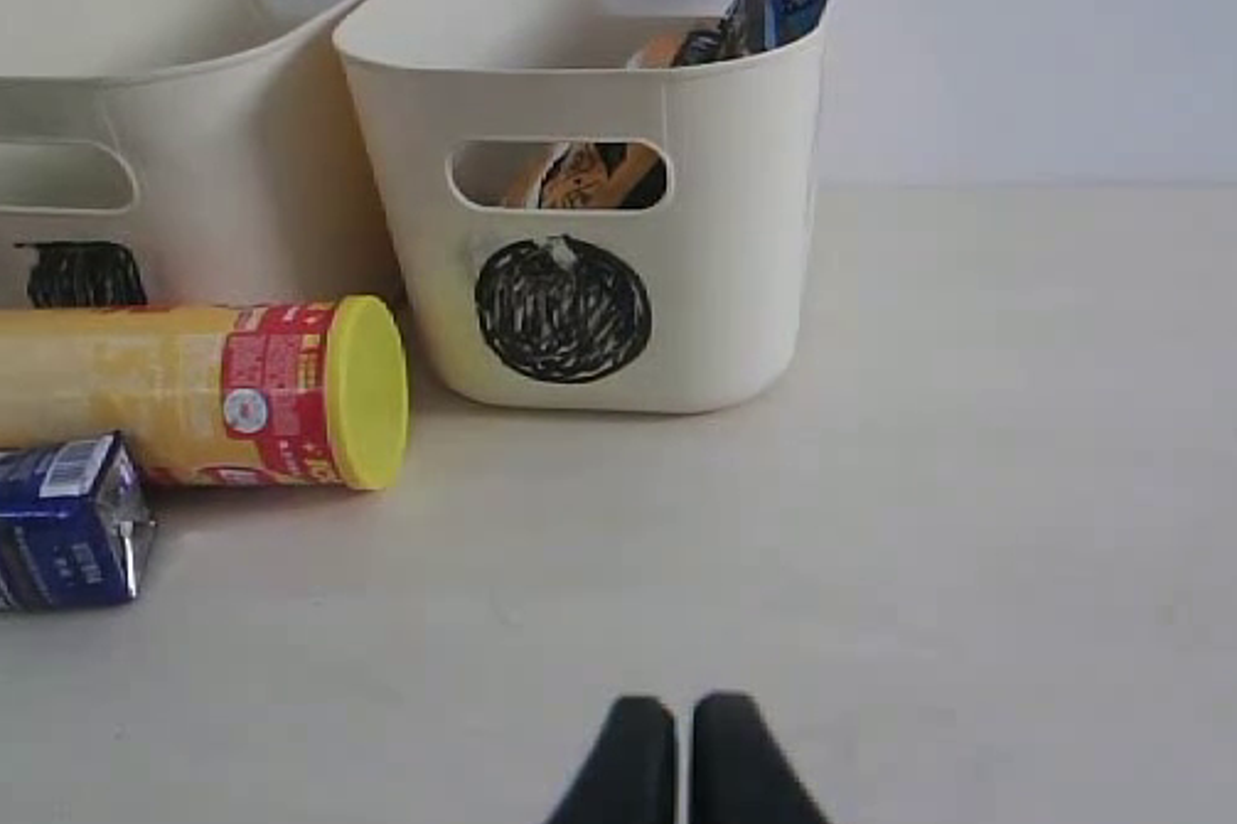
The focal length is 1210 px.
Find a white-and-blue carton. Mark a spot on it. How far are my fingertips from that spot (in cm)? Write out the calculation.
Where the fingertips would meet: pixel (690, 776), depth ≈ 12.0 cm
White-and-blue carton: pixel (25, 530), depth ≈ 38.3 cm
Forward = object depth − fingertip depth = 38.3 − 12.0 = 26.3 cm
Right of the fingertips ≈ -20.9 cm
Down from the fingertips ≈ -0.8 cm
Distance = √(forward² + right² + down²) = √(26.3² + (-20.9)² + (-0.8)²) = 33.6 cm
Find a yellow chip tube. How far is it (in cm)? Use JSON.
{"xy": [161, 389], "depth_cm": 42.1}
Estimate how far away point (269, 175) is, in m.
0.456
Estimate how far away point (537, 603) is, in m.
0.400
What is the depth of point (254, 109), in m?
0.440
